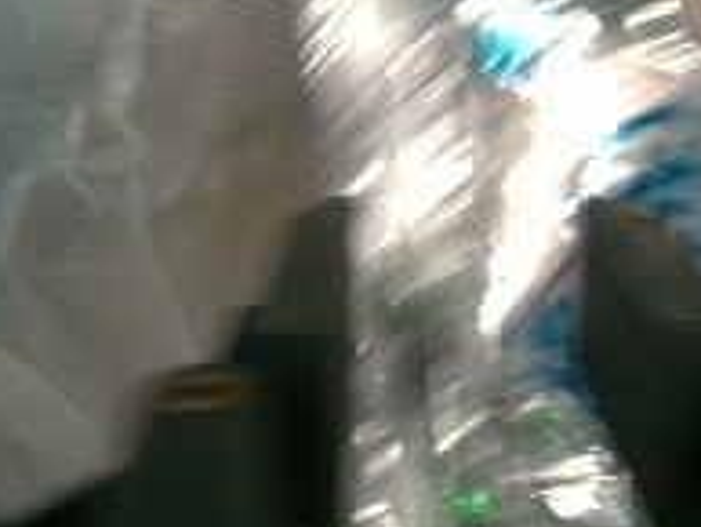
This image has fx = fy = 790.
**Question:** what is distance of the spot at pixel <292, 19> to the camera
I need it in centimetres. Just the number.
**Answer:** 18

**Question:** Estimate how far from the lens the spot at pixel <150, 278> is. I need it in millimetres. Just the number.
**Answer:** 169

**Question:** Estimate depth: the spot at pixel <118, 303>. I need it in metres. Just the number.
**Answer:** 0.16

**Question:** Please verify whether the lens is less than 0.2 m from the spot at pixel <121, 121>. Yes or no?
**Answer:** Yes.

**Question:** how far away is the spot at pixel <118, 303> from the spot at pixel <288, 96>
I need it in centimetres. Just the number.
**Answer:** 8

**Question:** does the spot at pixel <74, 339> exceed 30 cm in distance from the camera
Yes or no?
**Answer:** No.

